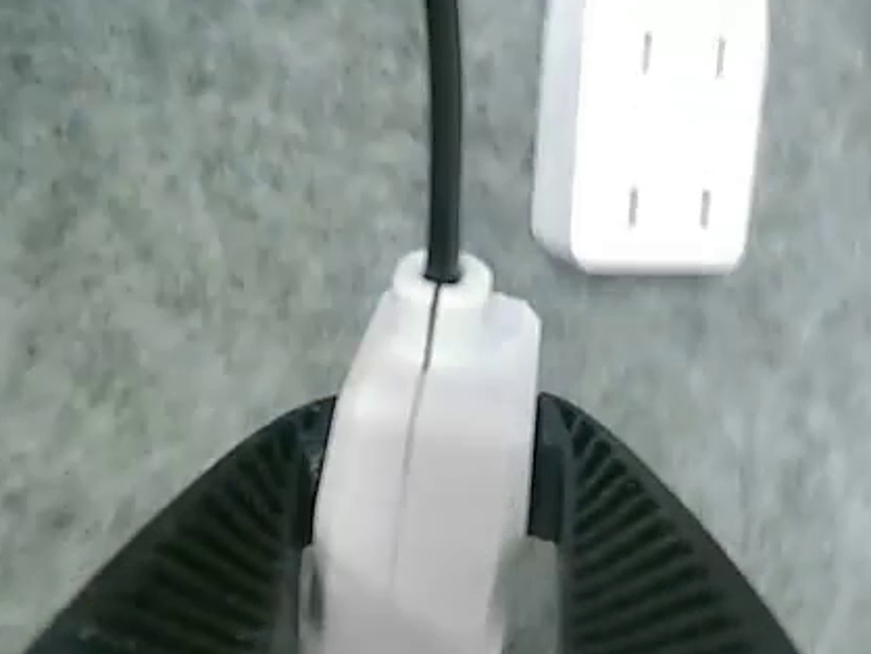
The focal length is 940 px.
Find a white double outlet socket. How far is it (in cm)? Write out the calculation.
Pixel: (655, 101)
Edge pixels: (542, 63), (765, 81)
Apparent size = sqrt((765 - 542)^2 + (81 - 63)^2) = 224 px
Real size: about 3.4 cm
Depth = focal length * real size / apparent size = 940 * 3.4 / 224 = 14.3 cm
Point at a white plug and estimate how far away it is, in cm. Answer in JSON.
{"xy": [424, 482], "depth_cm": 11.4}
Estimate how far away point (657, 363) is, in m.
0.167
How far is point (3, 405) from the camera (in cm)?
13.2
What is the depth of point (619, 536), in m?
0.103
